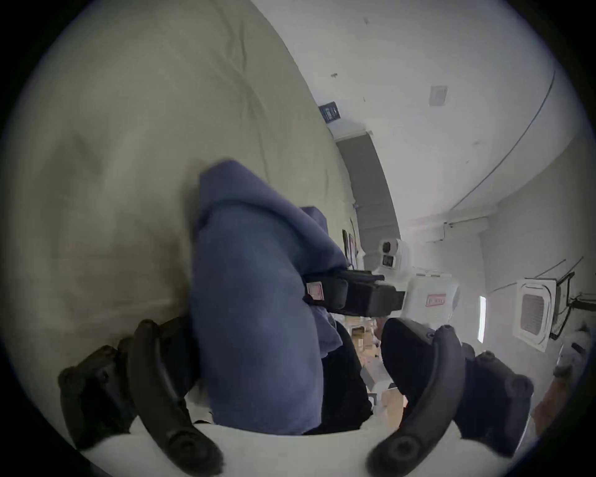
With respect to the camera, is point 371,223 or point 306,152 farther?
point 371,223

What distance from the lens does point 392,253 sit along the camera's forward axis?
0.673 ft

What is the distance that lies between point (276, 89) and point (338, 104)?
42.39 inches

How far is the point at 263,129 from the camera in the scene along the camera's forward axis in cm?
17.7

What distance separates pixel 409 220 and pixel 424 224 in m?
0.440

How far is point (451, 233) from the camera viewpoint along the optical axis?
11.073 feet

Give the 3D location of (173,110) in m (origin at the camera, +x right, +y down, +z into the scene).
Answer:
(-0.076, -0.078, 0.069)

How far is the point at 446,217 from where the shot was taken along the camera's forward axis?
3180 millimetres

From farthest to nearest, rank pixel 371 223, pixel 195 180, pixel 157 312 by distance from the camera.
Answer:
pixel 371 223 → pixel 195 180 → pixel 157 312

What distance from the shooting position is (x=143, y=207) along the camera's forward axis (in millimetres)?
60

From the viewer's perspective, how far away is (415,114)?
99.4 cm

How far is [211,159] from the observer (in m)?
0.103

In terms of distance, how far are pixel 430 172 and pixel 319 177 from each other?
2.397 m

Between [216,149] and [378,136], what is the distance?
5.539 feet

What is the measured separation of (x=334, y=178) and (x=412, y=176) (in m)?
2.026

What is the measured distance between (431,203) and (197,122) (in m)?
4.003

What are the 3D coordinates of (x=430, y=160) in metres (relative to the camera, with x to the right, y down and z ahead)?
(1.606, -0.960, 1.614)

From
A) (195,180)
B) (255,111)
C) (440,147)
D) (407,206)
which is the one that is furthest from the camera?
(407,206)

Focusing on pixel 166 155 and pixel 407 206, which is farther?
pixel 407 206

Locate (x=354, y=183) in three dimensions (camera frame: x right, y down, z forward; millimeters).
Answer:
(400, -392, 1165)

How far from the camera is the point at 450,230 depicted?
11.142ft

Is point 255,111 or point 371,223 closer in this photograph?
point 255,111

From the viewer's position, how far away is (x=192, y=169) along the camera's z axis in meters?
0.088
